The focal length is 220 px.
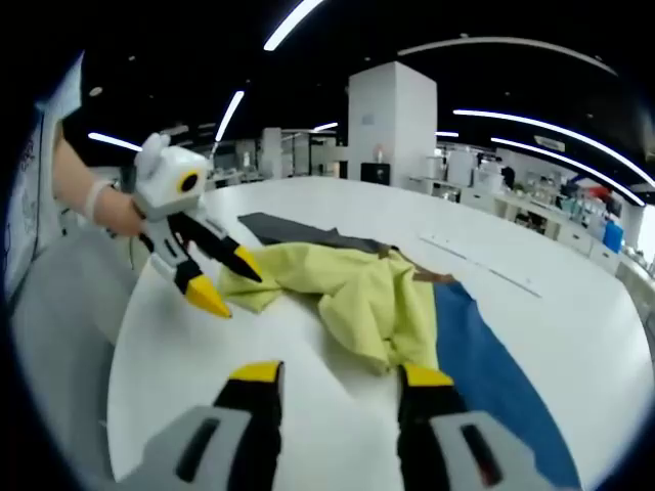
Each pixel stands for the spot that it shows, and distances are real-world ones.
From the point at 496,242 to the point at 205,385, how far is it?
597mm

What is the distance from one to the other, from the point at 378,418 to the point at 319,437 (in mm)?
44

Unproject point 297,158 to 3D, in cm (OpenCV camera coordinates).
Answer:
(-113.6, -302.3, 556.5)

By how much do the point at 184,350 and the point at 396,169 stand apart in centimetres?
302.0

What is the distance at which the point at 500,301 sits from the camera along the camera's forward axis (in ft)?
0.761

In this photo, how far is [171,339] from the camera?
17.9 cm

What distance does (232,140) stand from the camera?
4805 mm

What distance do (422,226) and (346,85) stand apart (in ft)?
13.313

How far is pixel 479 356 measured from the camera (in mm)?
156

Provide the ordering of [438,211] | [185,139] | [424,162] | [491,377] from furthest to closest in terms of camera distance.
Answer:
1. [185,139]
2. [424,162]
3. [438,211]
4. [491,377]

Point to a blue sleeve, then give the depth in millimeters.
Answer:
(491, 358), 150 millimeters

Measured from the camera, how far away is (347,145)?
3268mm

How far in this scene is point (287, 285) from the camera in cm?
26.4

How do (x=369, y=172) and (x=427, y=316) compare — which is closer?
(x=427, y=316)

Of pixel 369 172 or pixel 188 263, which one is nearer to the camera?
pixel 188 263

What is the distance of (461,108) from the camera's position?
3351 mm

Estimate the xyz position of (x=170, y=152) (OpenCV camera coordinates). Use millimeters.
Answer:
(-162, -108, 141)

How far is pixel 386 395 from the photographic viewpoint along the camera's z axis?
0.462ft
